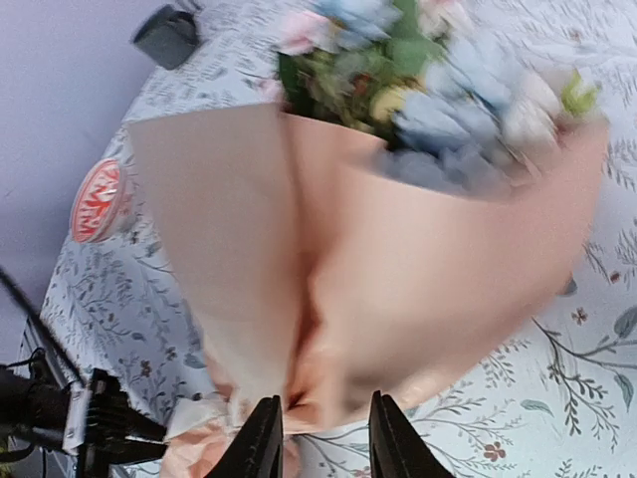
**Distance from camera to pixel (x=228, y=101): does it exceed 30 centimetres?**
Yep.

